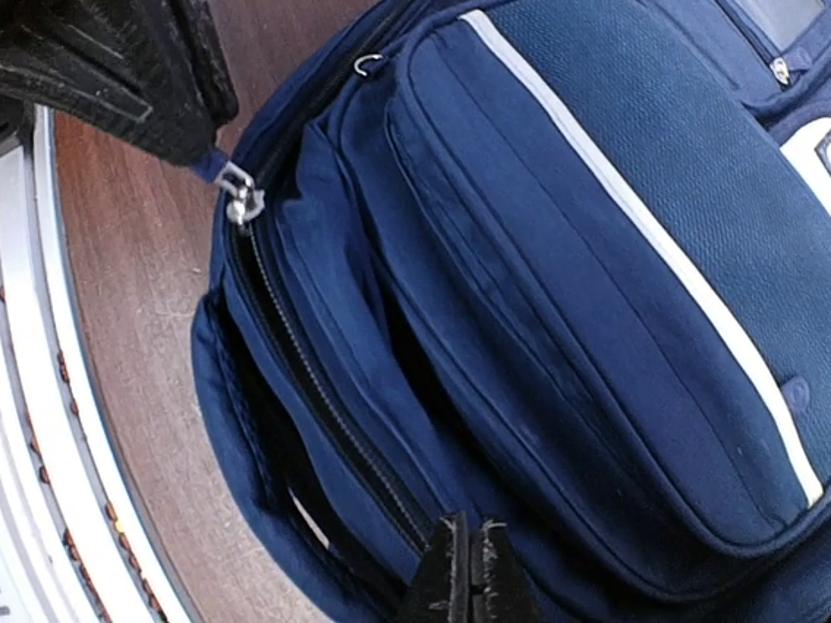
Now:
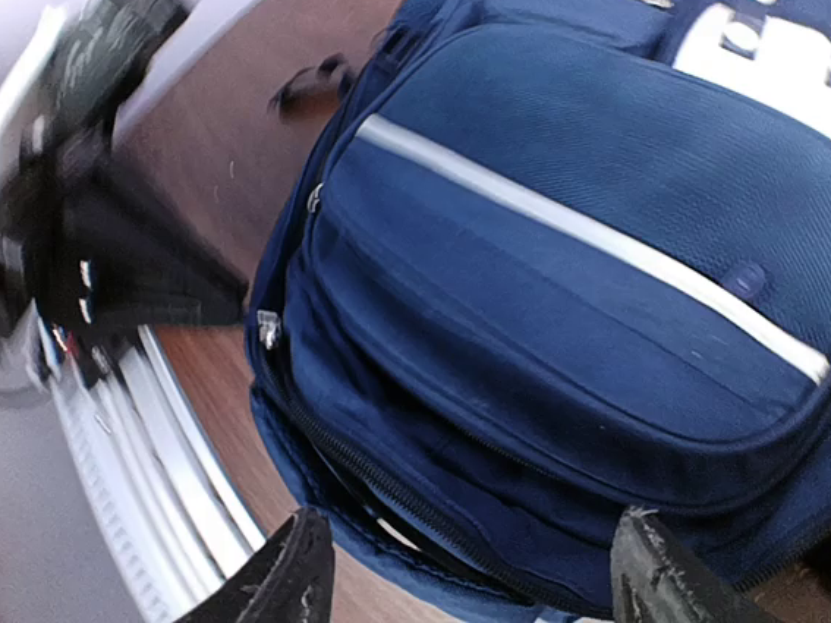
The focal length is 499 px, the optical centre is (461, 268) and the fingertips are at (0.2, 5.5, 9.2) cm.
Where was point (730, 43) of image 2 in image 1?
[827, 156]
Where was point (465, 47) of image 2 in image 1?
[599, 2]
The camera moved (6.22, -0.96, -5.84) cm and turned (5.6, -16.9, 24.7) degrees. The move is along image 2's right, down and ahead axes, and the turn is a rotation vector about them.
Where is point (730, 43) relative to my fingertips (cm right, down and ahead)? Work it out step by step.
Match in image 1: (827, 156)
Lens distortion: too large to triangulate
Depth by eye ≈ 20.9 cm
Right of the camera ≈ 13.6 cm
Down from the camera ≈ -11.4 cm
From the fingertips = (right, down, depth) - fingertips = (13.6, -11.4, 20.9) - (0.2, 5.5, 9.2) = (13.4, -16.9, 11.7) cm
Between the fingers? no
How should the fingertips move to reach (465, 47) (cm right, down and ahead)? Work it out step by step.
Match in image 1: (599, 2)
Lens distortion: noticeable, but triangulation still works here
With the camera's turn undone = (599, 2) rotated by (-5.6, 16.9, -24.7) degrees = (632, -27)
Shift in x = 632 - 465 = 167 px
Pixels from centre = 632 - 461 = 171 px
Depth = (focal length * move right - pixels from centre * move ahead) / shift = (499 * 6.22 - 171 * (-5.84)) / 167 = (3103.78 - (-998.64)) / 167 = 4102.42 / 167 = 24.6 cm
Right of the camera ≈ 0.2 cm
Down from the camera ≈ -11.7 cm
From the fingertips = (right, down, depth) - fingertips = (0.2, -11.7, 24.6) - (0.2, 5.5, 9.2) = (0.0, -17.2, 15.4) cm
Between the fingers? no
